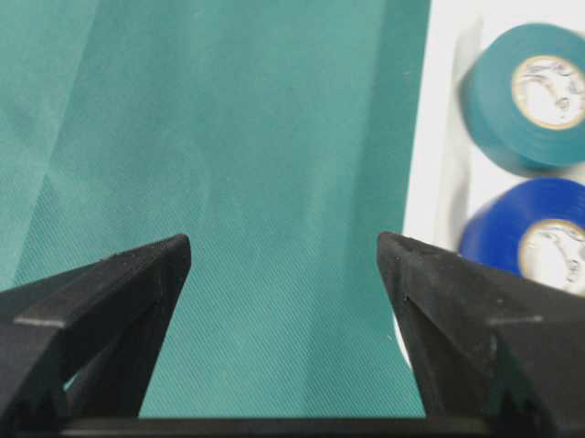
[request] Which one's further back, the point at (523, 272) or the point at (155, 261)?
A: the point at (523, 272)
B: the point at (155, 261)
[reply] A
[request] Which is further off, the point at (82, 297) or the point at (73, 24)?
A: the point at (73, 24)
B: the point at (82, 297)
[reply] A
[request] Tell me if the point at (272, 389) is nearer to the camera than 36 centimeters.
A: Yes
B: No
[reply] A
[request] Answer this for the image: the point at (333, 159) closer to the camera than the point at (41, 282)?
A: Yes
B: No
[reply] B
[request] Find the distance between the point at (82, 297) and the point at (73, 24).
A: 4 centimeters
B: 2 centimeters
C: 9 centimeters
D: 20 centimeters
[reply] D
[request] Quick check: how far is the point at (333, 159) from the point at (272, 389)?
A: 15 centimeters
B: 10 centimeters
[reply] B
